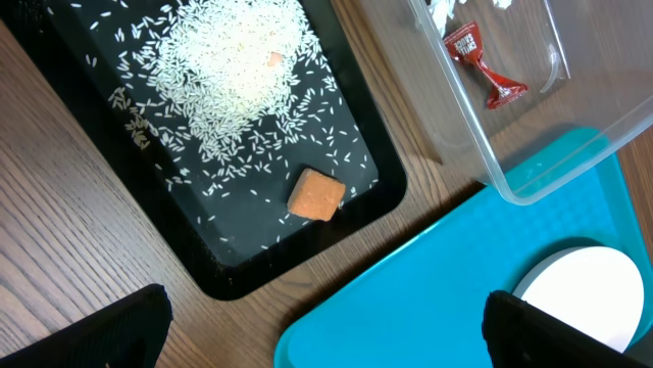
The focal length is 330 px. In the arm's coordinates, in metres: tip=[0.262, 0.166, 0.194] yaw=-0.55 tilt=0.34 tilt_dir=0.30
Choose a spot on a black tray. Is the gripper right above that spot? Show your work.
Black tray: at (237, 249)
Where the gripper would land: (273, 178)
Gap right in the picture ~ -0.033 m
Gap up in the picture ~ -0.063 m
Picture right, in the arm's axes = (cos(yaw), sin(yaw)) = (cos(-0.55), sin(-0.55)) = (0.853, -0.523)
Picture up, in the arm's axes = (-sin(yaw), cos(yaw)) = (0.523, 0.853)
Move = gap right * picture right + gap up * picture up = -0.033 * (0.853, -0.523) + (-0.063) * (0.523, 0.853) = (-0.061, -0.036) m
New position = tip + move = (0.262, 0.166) + (-0.061, -0.036) = (0.201, 0.130) m
Distance to move = sqrt((-0.061)**2 + (-0.036)**2) = 0.071 m
Lined up (within 0.02 m)? 0.071 >= 0.02, so no
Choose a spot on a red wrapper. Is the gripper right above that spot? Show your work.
Red wrapper: at (463, 42)
Where the gripper would land: (273, 178)
Gap right in the picture ~ 0.159 m
Gap up in the picture ~ 0.116 m
Picture right, in the arm's axes = (cos(yaw), sin(yaw)) = (cos(-0.55), sin(-0.55)) = (0.853, -0.523)
Picture up, in the arm's axes = (-sin(yaw), cos(yaw)) = (0.523, 0.853)
Move = gap right * picture right + gap up * picture up = 0.159 * (0.853, -0.523) + 0.116 * (0.523, 0.853) = (0.196, 0.016) m
New position = tip + move = (0.262, 0.166) + (0.196, 0.016) = (0.458, 0.182) m
Distance to move = sqrt(0.196**2 + 0.016**2) = 0.197 m
Lined up (within 0.02 m)? 0.197 >= 0.02, so no
